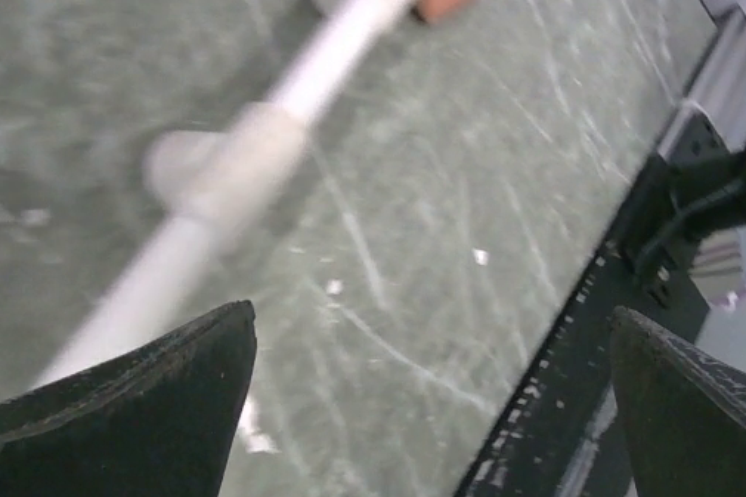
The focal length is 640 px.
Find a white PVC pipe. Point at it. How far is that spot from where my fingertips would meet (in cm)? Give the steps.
Where the fingertips would meet: at (430, 318), depth ≈ 14.9 cm
White PVC pipe: at (238, 184), depth ≈ 26.3 cm
Ahead = object depth − fingertip depth = 26.3 − 14.9 = 11.4 cm
Right of the fingertips ≈ -8.4 cm
Down from the fingertips ≈ -4.2 cm
Straight-line distance = √(ahead² + right² + down²) = √(11.4² + (-8.4)² + (-4.2)²) = 14.8 cm
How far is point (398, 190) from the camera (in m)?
0.39
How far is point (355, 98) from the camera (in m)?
0.38
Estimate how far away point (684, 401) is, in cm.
10.0
